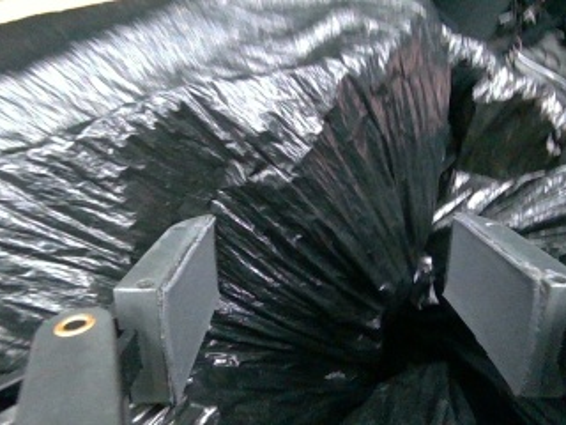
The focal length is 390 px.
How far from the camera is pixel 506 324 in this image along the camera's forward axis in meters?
0.077

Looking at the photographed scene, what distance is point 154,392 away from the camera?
0.073m

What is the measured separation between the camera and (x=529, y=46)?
1.696m

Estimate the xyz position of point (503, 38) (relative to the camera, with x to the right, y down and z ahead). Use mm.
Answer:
(902, -714, 1521)

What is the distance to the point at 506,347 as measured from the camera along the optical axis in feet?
0.251

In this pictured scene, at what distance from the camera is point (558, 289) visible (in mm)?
65

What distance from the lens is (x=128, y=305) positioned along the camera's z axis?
6.9 cm

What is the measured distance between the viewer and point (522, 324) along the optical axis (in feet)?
0.235

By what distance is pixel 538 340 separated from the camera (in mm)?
68

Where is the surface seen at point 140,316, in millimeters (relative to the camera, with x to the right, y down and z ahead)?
(-25, 18, 69)

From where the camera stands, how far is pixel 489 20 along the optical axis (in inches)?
54.85
